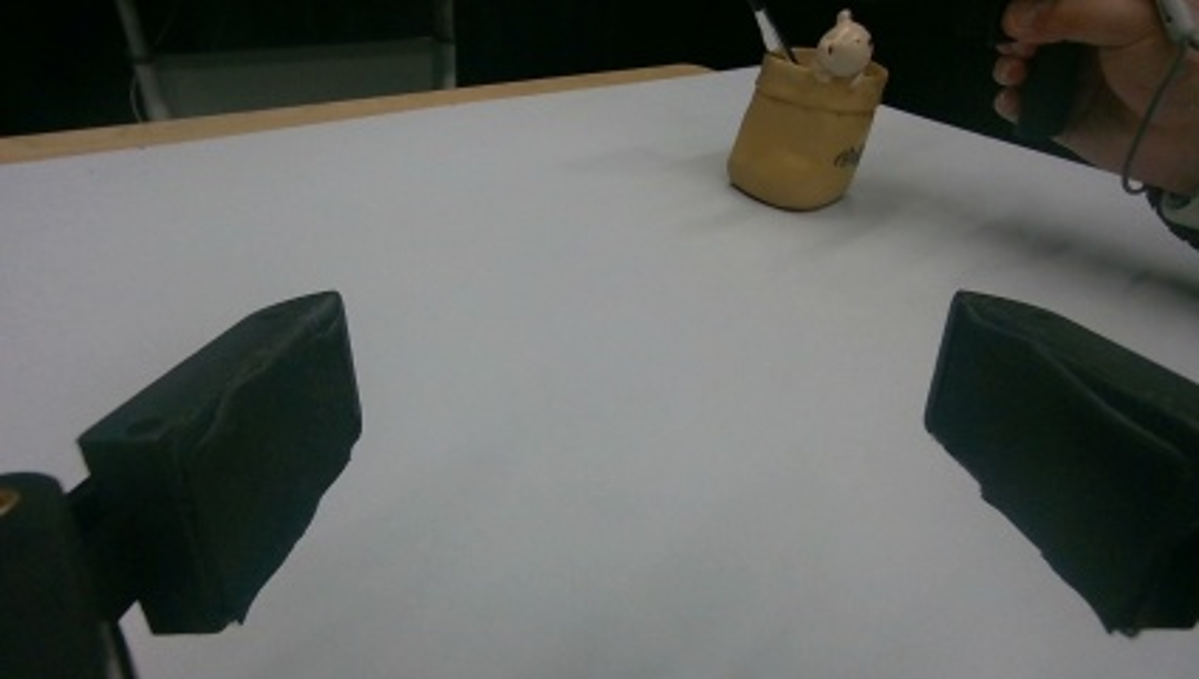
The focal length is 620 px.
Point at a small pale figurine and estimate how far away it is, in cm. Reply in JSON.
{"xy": [846, 46], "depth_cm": 31.7}
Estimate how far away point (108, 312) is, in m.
0.22
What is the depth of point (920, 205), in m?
0.41
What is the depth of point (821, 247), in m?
0.34
